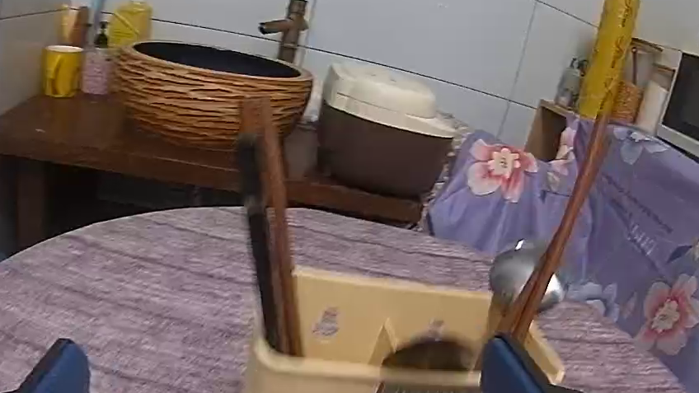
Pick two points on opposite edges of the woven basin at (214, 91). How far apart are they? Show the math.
True span ~ 35.8 cm
Edges: (110, 84), (305, 109)
Apparent span = sqrt((305 - 110)**2 + (109 - 84)**2) = 197 px
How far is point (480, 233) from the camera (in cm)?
83.7
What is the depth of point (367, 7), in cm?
117.0
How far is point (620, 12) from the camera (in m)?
0.994
